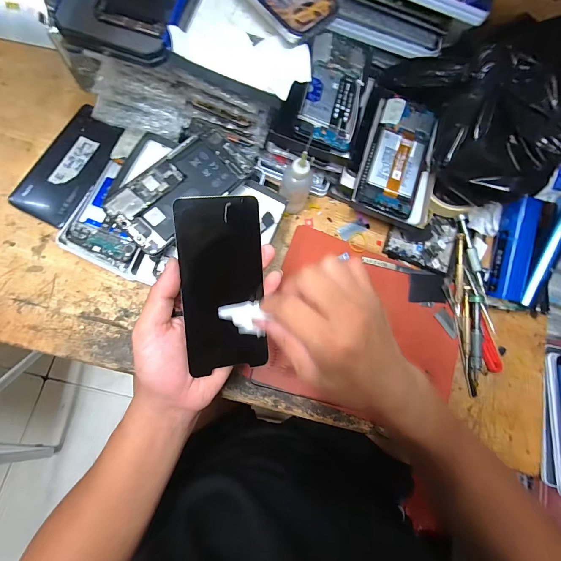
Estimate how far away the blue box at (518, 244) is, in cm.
40.5
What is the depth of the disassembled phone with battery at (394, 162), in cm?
39.8
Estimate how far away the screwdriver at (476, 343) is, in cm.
40.1
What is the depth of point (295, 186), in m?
0.35
